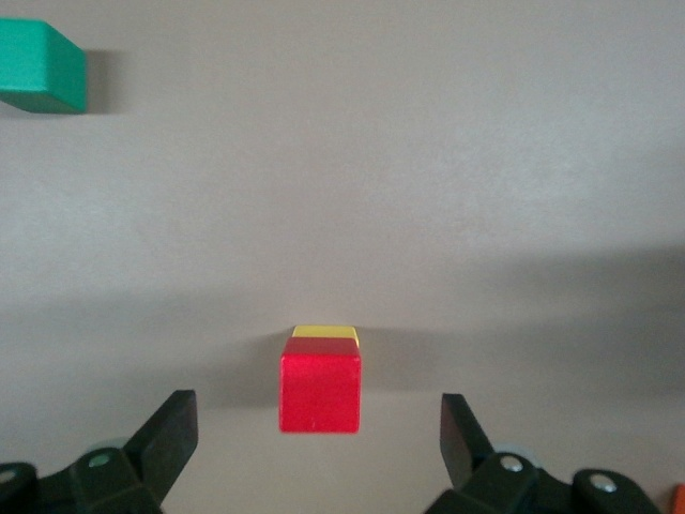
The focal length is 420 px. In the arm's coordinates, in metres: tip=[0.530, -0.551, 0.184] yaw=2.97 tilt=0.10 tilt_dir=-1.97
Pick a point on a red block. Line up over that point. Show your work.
Red block: at (319, 395)
Spot straight below the gripper: (326, 363)
Gap right in the image ≈ -0.005 m
Gap up in the image ≈ -0.020 m
Image right, in the arm's axes = (cos(yaw), sin(yaw)) = (cos(2.97), sin(2.97)) = (-0.985, 0.171)
Image up, in the arm's axes = (-sin(yaw), cos(yaw)) = (-0.171, -0.985)
Move = gap right * image right + gap up * image up = -0.005 * (-0.985, 0.171) + (-0.020) * (-0.171, -0.985) = (0.008, 0.019) m
New position = tip + move = (0.530, -0.551) + (0.008, 0.019) = (0.538, -0.532) m
Distance to move = sqrt(0.008^2 + 0.019^2) = 0.021 m
Already lined up (within 0.02 m)? 0.021 >= 0.02, so no
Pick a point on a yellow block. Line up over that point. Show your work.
Yellow block: at (303, 331)
Spot straight below the gripper: (326, 363)
Gap right in the image ≈ -0.021 m
Gap up in the image ≈ 0.009 m
Image right, in the arm's axes = (cos(yaw), sin(yaw)) = (cos(2.97), sin(2.97)) = (-0.985, 0.171)
Image up, in the arm's axes = (-sin(yaw), cos(yaw)) = (-0.171, -0.985)
Move = gap right * image right + gap up * image up = -0.021 * (-0.985, 0.171) + 0.009 * (-0.171, -0.985) = (0.019, -0.012) m
New position = tip + move = (0.530, -0.551) + (0.019, -0.012) = (0.549, -0.563) m
Distance to move = sqrt(0.019^2 + (-0.012)^2) = 0.022 m
Already lined up (within 0.02 m)? 0.022 >= 0.02, so no
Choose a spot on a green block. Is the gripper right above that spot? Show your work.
Green block: at (41, 63)
Spot straight below the gripper: (326, 363)
Gap right in the image ≈ -0.199 m
Gap up in the image ≈ 0.207 m
Image right, in the arm's axes = (cos(yaw), sin(yaw)) = (cos(2.97), sin(2.97)) = (-0.985, 0.171)
Image up, in the arm's axes = (-sin(yaw), cos(yaw)) = (-0.171, -0.985)
Move = gap right * image right + gap up * image up = -0.199 * (-0.985, 0.171) + 0.207 * (-0.171, -0.985) = (0.161, -0.238) m
New position = tip + move = (0.530, -0.551) + (0.161, -0.238) = (0.691, -0.789) m
Distance to move = sqrt(0.161^2 + (-0.238)^2) = 0.287 m
Lined up (within 0.02 m)? 0.287 >= 0.02, so no
